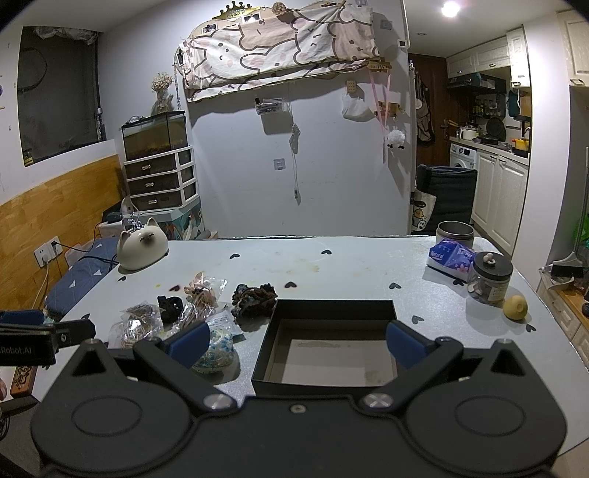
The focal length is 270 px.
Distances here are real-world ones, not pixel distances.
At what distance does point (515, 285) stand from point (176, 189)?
1.401 m

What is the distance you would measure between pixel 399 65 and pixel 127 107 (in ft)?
4.965

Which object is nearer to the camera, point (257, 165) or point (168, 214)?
point (168, 214)

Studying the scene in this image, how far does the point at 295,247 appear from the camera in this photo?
79.8cm

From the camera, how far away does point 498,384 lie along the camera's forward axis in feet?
0.170

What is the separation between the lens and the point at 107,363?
0.202ft

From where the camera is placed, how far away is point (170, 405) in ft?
0.162

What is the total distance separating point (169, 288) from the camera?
2.114 ft

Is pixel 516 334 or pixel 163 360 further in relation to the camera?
pixel 516 334

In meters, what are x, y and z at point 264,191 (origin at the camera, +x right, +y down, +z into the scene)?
(-0.193, -0.344, 1.424)

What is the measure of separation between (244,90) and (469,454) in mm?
1433

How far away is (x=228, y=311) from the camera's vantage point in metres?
0.548

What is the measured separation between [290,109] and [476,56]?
7.565 feet

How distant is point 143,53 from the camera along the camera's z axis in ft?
3.474

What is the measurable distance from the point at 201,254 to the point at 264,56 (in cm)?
98.9

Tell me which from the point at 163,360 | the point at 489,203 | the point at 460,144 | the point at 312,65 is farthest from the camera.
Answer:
the point at 460,144

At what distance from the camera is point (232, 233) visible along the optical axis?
5.100 feet

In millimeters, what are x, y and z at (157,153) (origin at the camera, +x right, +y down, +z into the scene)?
(-711, -509, 1162)

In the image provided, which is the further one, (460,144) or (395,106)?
(460,144)

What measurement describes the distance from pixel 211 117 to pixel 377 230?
107.5 cm

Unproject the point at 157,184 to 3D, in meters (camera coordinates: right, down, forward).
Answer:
(-0.720, -0.361, 1.214)

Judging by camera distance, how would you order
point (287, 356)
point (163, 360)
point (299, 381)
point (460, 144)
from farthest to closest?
point (460, 144)
point (287, 356)
point (299, 381)
point (163, 360)

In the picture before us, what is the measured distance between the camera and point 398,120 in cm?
114.6
